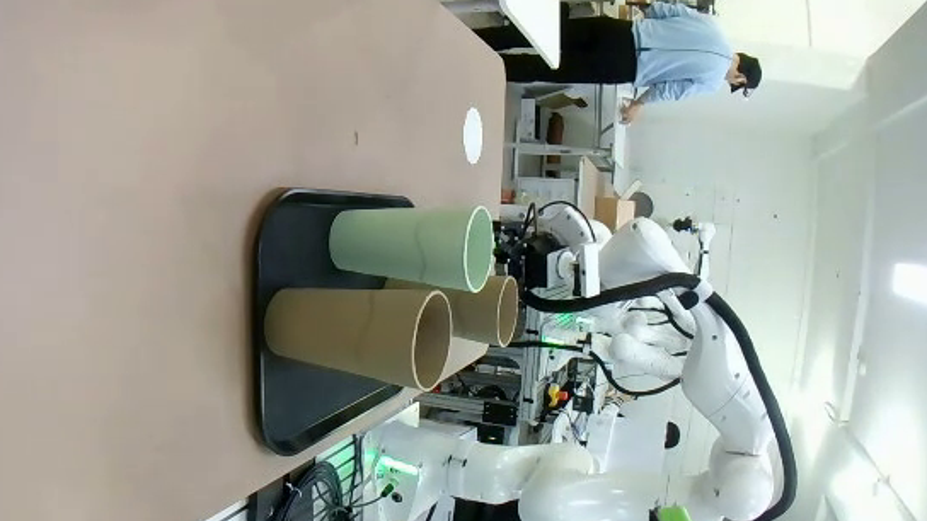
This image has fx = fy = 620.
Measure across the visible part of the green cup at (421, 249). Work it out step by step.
Actual span ≈ 17.2 cm
Opposite edges: (329, 249), (491, 249)
Span in pixels = 491 - 329 = 162 px
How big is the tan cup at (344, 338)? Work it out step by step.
Actual span ≈ 17.0 cm
Opposite edges: (266, 338), (450, 338)
Span in pixels = 450 - 266 = 184 px
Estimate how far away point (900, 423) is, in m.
2.940
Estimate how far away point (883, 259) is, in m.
3.297
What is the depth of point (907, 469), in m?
2.778
